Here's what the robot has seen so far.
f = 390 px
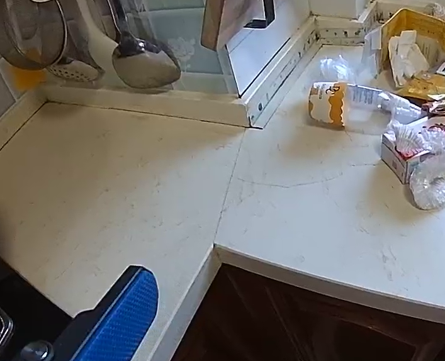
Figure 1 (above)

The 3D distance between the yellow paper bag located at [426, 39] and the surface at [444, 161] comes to 26cm.
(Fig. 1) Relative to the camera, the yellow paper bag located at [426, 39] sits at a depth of 52cm.
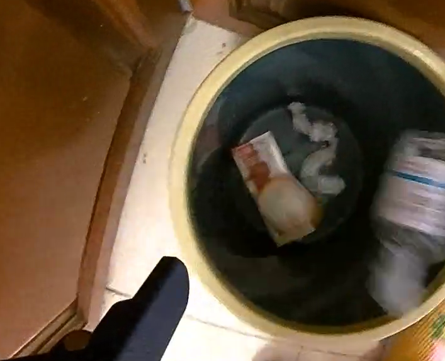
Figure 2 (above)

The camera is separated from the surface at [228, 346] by 50cm.
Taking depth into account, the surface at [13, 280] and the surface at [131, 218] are 26cm apart.
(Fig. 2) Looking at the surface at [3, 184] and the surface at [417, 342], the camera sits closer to the surface at [3, 184].
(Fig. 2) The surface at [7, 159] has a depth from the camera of 17cm.
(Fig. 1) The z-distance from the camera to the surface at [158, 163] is 54cm.
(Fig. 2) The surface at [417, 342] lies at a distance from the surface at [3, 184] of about 52cm.
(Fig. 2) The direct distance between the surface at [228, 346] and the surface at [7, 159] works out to 42cm.
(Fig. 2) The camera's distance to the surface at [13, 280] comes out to 20cm.
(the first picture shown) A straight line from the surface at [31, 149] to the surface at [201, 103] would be 36cm long.
